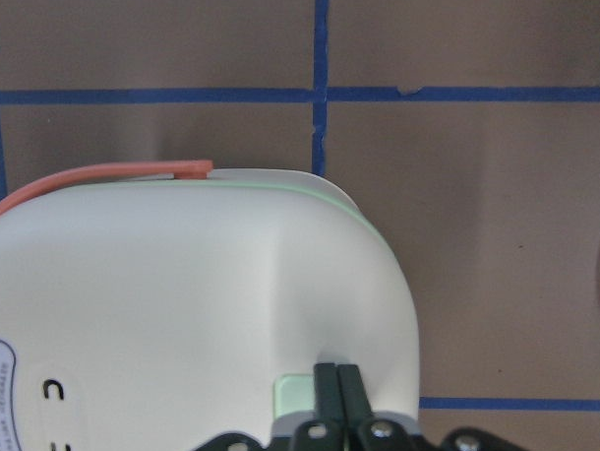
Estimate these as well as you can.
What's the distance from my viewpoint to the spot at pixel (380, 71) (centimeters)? It's roughly 31.4 cm from the lens.
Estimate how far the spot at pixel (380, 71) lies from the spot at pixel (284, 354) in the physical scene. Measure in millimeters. My estimate is 220 mm.
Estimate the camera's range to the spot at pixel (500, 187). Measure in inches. That's 12.8 in.
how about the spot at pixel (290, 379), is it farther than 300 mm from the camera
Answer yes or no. no
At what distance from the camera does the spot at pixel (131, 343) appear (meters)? 0.175 m.
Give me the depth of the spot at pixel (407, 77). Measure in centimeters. Estimated at 31.4 cm.
